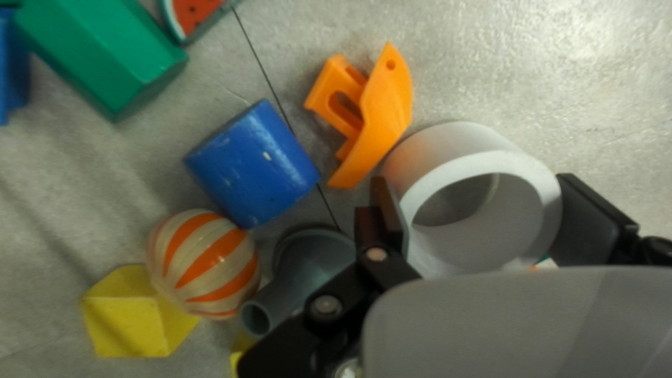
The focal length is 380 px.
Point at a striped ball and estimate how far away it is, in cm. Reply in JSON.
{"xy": [204, 268], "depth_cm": 14.9}
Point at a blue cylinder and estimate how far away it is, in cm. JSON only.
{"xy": [250, 166], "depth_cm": 14.7}
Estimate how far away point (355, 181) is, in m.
0.161
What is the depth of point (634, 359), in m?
0.064
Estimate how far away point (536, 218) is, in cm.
14.6
